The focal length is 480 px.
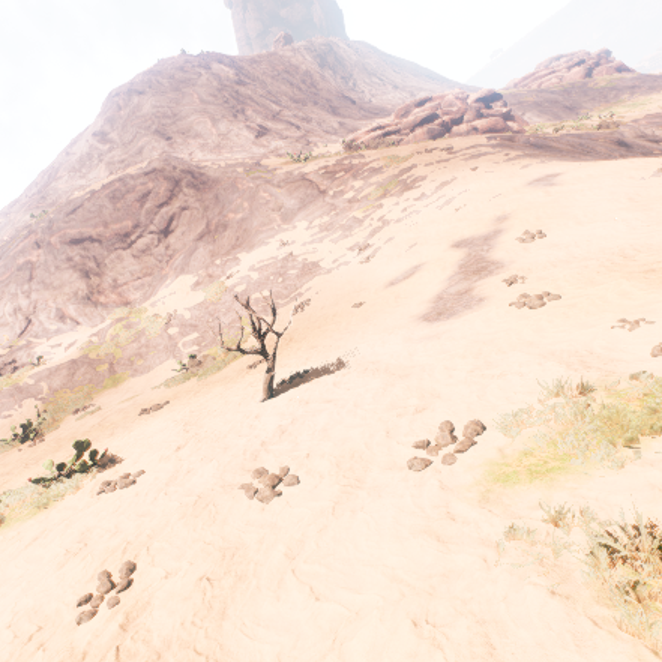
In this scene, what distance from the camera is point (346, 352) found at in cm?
1007

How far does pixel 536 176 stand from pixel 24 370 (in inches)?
796

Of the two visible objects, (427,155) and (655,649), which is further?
(427,155)

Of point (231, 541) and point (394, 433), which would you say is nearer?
point (231, 541)

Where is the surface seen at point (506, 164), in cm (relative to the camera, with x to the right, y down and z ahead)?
(628, -592, 1856)

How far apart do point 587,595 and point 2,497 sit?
9292 mm

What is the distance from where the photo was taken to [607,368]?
5125 mm

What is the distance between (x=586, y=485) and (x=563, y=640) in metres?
1.36

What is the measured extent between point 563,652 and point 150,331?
18.1 metres

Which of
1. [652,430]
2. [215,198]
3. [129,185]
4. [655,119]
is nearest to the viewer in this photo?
[652,430]

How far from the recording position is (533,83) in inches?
2566

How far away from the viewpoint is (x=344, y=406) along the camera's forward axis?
6.86m

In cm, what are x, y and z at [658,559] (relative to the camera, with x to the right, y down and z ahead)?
(173, 122, 253)

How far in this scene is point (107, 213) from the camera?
2669cm

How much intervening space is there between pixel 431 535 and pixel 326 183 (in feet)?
73.3

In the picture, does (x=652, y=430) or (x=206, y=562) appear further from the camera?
(x=206, y=562)

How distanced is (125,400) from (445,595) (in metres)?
13.7

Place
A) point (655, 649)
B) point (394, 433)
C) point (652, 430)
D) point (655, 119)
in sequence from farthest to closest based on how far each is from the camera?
1. point (655, 119)
2. point (394, 433)
3. point (652, 430)
4. point (655, 649)

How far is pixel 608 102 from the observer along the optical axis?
54.7 metres

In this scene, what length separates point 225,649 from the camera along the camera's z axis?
2914mm

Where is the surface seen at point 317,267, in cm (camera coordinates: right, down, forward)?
(-56, -226, 1820)

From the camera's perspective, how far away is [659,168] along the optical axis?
13.9m

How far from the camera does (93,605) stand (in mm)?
3860
